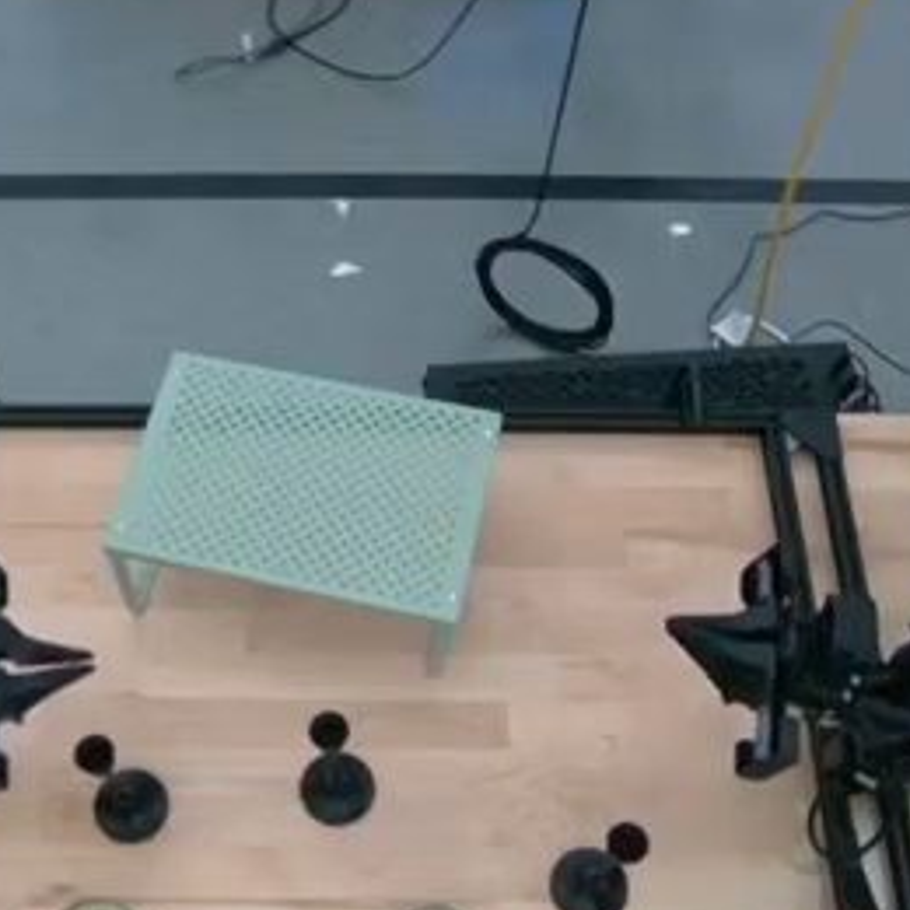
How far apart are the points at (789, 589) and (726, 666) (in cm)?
8.3
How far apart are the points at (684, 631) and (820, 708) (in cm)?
12.2
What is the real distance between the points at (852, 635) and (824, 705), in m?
0.080
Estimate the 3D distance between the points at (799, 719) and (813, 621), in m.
0.086
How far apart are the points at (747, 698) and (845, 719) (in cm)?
8.4
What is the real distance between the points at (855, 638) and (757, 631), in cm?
7.3
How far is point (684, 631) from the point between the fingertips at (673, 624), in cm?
1.0
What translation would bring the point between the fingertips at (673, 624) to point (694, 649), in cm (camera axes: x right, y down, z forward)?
1.6, 1.8, 0.2
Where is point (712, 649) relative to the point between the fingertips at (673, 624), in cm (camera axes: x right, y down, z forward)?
2.6, 1.8, -0.7
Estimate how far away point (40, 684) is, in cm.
85.4
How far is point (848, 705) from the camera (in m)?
0.819
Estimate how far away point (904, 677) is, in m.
0.796
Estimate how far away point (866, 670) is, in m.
0.756
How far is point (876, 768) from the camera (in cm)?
93.2
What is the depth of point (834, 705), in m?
0.819
